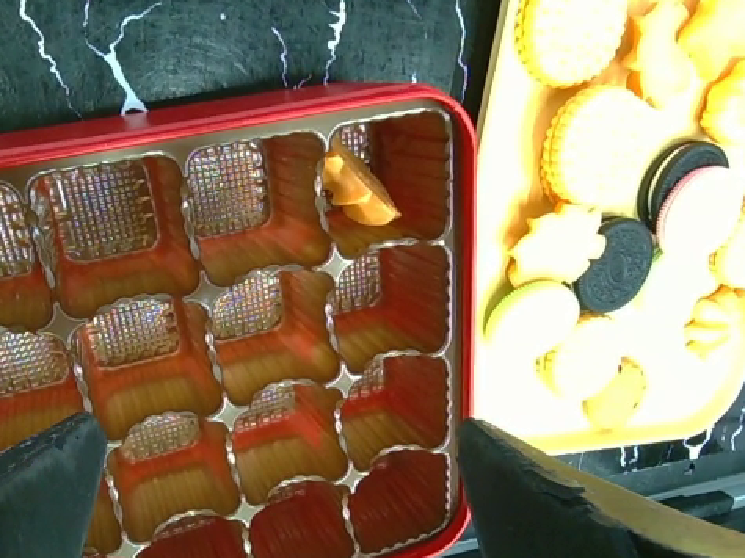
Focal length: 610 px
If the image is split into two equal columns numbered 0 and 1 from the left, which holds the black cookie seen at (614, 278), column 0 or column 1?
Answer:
column 1
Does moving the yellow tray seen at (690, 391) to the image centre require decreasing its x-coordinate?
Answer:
yes
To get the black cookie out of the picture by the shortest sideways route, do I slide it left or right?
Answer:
right
